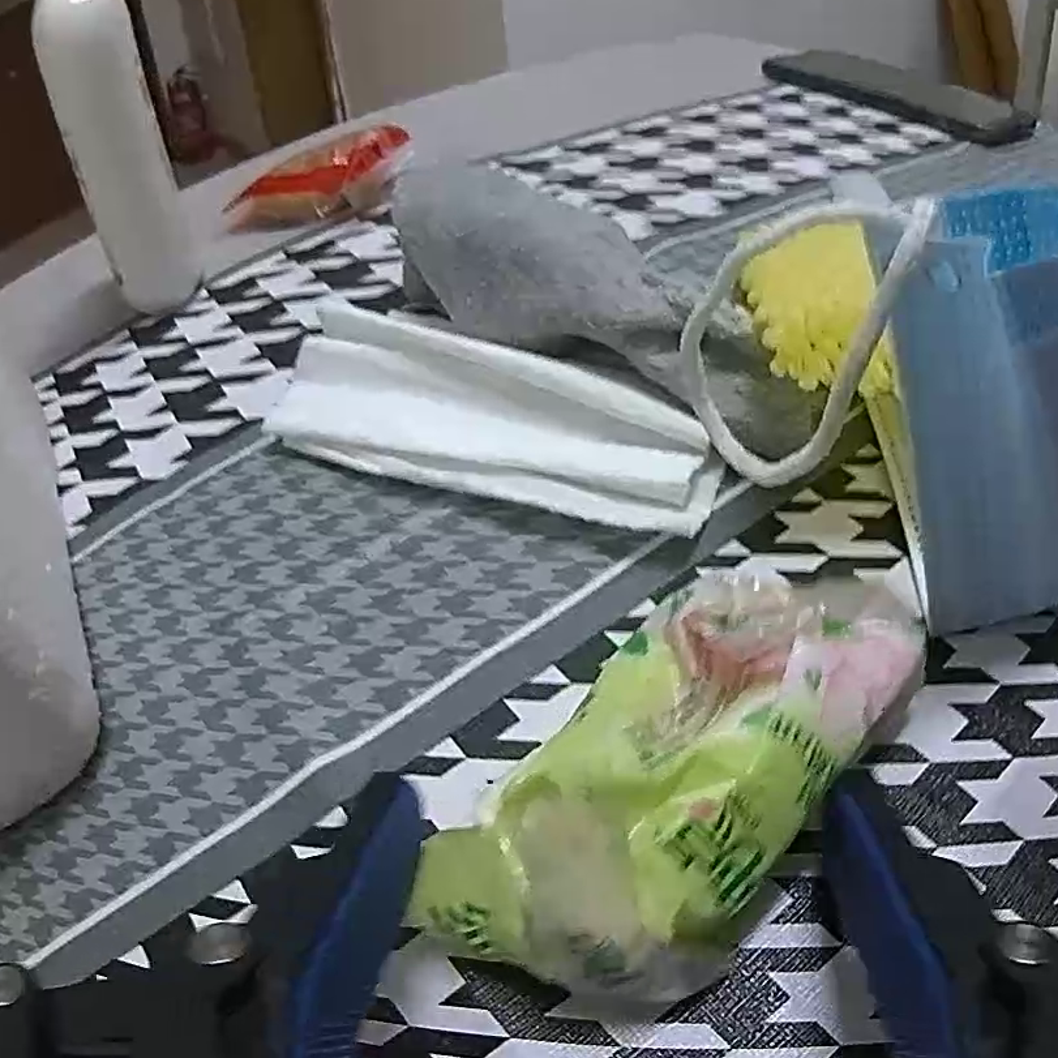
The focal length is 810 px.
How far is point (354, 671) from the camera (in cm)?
15.6
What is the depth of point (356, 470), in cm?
19.6
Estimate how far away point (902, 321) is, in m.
0.111
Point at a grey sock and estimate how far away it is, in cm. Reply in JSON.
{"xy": [522, 268], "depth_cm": 19.1}
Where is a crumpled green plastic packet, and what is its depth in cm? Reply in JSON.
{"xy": [692, 789], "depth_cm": 10.2}
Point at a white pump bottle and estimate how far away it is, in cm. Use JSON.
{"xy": [105, 111], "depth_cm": 20.5}
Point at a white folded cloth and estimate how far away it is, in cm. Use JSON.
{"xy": [483, 424], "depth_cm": 19.1}
